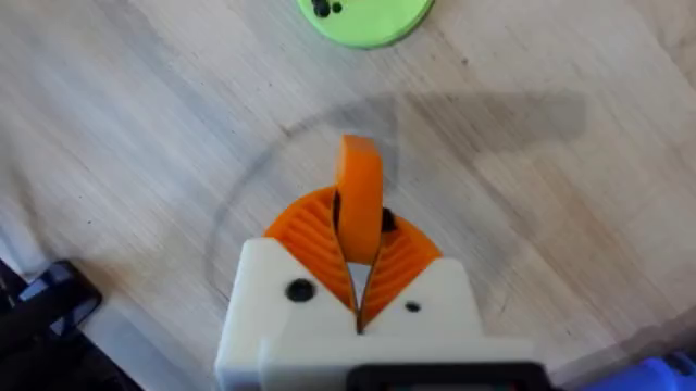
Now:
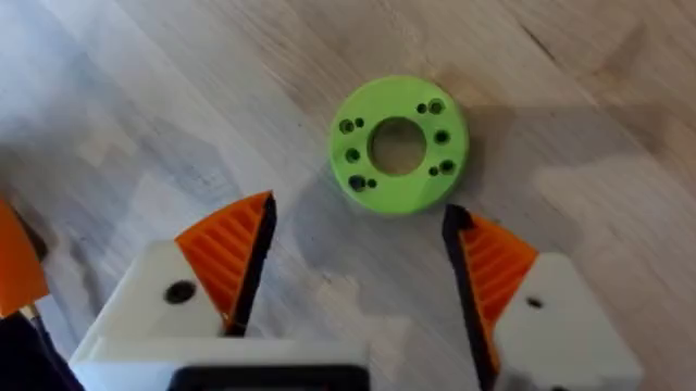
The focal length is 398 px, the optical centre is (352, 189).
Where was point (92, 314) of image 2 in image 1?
[7, 182]
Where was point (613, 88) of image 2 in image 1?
out of view
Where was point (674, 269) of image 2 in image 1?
[628, 110]
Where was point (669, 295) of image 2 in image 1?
[621, 137]
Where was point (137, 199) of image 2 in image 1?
[59, 39]
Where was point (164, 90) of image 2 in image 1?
out of view
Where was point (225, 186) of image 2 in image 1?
[167, 22]
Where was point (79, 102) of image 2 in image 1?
out of view
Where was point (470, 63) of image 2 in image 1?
out of view
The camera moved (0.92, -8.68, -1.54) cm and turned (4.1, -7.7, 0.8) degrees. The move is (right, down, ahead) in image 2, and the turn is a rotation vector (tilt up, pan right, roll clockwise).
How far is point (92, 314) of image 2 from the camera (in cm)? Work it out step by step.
In image 1: (7, 182)
Lens distortion: small
Without the rotation = (7, 182) rotated by (-4.1, 7.7, -0.8) degrees = (91, 214)
Disparity in y = 214 − 314 = -100 px
Pixels from centre = 214 − 189 = 25 px
Depth = (focal length × move down − pixels from centre × move ahead) ÷ disparity = (398 × (-8.68) − 25 × (-1.54)) ÷ (-100) = (-3454.64 − (-38.5)) ÷ (-100) = -3416.14 ÷ (-100) = 34.2 cm
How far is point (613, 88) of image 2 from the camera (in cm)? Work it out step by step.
In image 1: out of view, so can't triangulate
Depth ≈ 23.9 cm
